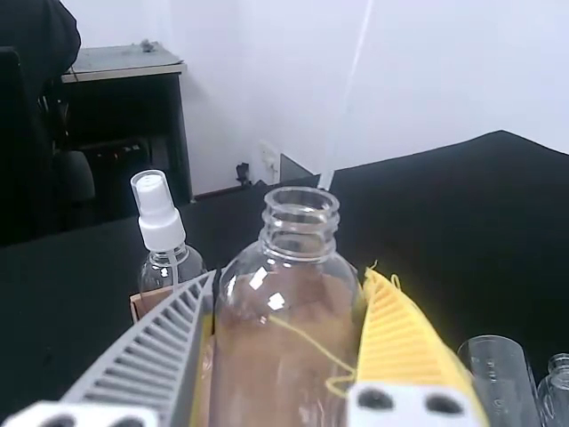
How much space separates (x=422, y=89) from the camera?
0.877 meters

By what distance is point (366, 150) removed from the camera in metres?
1.080

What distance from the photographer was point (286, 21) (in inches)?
47.89

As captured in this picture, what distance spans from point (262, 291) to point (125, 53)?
167.4cm

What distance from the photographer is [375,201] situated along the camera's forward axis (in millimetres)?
543

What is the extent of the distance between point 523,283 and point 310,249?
0.367 m

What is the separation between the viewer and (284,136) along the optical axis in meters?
1.407

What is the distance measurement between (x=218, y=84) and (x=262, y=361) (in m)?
1.597

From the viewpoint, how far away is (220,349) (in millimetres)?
112

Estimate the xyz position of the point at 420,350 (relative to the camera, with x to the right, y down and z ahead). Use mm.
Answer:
(33, 32, 91)

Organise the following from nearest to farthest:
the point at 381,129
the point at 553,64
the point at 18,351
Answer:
the point at 18,351 → the point at 553,64 → the point at 381,129

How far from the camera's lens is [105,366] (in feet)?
0.273

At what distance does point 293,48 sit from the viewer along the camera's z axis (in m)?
1.224

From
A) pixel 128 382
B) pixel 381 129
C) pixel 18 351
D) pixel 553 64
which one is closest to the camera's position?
pixel 128 382

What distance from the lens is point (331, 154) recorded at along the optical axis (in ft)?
3.819

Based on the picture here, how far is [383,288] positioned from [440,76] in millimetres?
834

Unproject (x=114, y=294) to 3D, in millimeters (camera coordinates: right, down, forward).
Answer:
(-149, 80, 379)

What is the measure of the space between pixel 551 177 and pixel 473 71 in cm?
27.5

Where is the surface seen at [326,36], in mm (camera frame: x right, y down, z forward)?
(141, -463, 1090)

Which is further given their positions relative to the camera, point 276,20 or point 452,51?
point 276,20

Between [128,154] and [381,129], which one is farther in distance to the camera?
[128,154]

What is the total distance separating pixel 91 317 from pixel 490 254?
1.308 ft

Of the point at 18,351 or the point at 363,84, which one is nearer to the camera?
the point at 18,351
